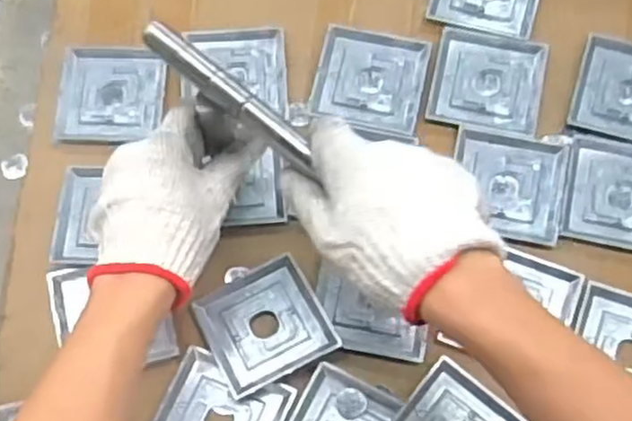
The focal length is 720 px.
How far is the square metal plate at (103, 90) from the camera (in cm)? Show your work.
Endpoints: (57, 96), (164, 96)
Real span ≈ 9.3 cm
Apparent span = 164 - 57 = 107 px
Distance = focal length · real span / apparent span = 720 · 9.3 / 107 = 62.6 cm
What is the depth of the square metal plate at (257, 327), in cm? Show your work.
Endpoints: (208, 351), (315, 296)
Real span ≈ 9.3 cm
Apparent span = √((315 - 208)² + (351 - 296)²) = 120 px
Distance = focal length · real span / apparent span = 720 · 9.3 / 120 = 55.8 cm
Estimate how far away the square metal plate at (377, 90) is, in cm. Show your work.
Endpoints: (315, 74), (423, 93)
Real span ≈ 9.4 cm
Apparent span = √((423 - 315)² + (93 - 74)²) = 110 px
Distance = focal length · real span / apparent span = 720 · 9.4 / 110 = 61.5 cm
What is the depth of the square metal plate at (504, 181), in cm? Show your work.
Endpoints: (511, 136), (511, 241)
Real span ≈ 8.6 cm
Apparent span = 241 - 136 = 105 px
Distance = focal length · real span / apparent span = 720 · 8.6 / 105 = 59.0 cm
